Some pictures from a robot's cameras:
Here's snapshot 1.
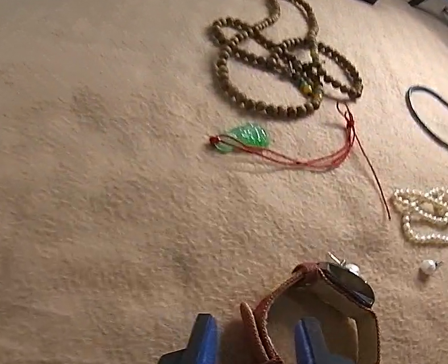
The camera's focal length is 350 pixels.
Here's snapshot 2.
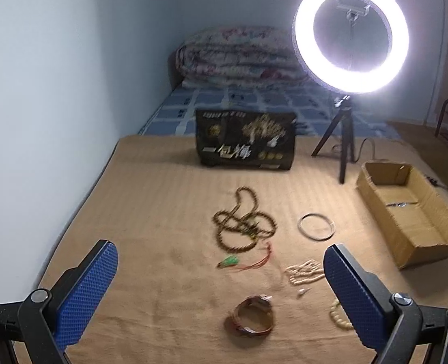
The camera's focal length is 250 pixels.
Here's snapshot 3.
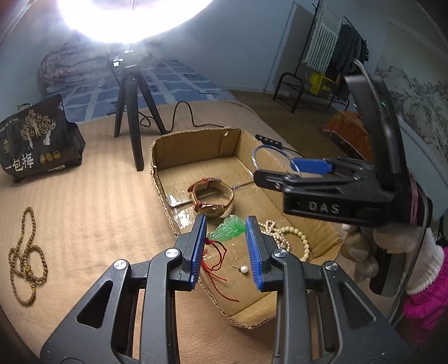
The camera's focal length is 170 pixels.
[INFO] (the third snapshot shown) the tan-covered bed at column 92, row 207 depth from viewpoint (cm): 20
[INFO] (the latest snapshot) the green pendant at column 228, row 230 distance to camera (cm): 12
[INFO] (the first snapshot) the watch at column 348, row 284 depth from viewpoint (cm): 13
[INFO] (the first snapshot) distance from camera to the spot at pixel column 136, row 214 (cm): 15
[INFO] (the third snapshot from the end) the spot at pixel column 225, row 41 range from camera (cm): 23
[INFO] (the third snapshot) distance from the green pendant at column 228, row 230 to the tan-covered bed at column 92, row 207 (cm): 22
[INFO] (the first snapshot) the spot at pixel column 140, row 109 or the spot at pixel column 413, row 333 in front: spot at pixel column 413, row 333
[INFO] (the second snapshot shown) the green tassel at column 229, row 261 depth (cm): 39
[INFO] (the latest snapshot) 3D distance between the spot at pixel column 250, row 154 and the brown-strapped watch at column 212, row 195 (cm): 10
